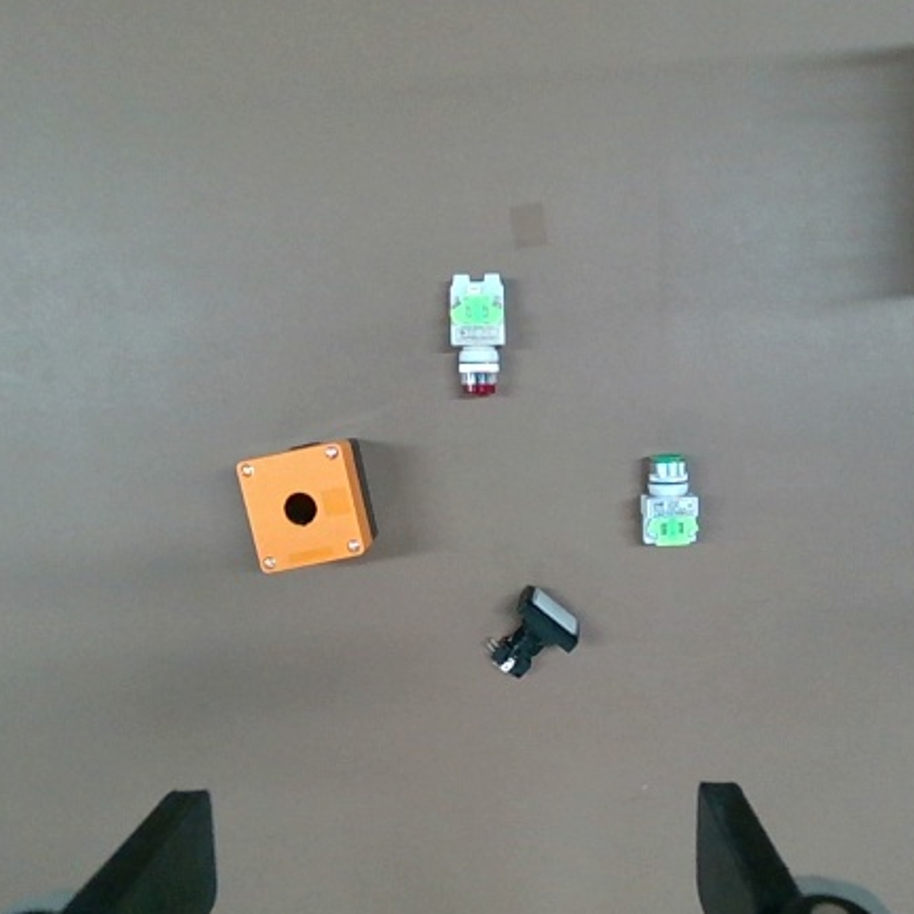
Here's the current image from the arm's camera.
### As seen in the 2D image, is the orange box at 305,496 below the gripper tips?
no

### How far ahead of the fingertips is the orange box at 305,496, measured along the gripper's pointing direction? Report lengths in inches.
about 15.4 in

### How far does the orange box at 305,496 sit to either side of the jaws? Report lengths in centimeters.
left 12.9 cm

